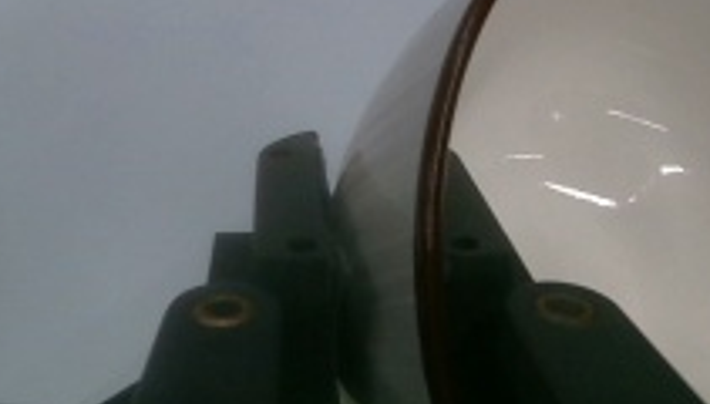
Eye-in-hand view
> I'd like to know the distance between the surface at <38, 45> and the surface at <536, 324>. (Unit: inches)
7.0
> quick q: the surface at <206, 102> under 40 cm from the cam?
yep
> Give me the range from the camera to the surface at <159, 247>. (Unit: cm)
19.6
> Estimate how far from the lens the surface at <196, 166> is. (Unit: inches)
8.2
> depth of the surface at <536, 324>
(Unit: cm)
6.8
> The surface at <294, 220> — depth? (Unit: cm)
8.4
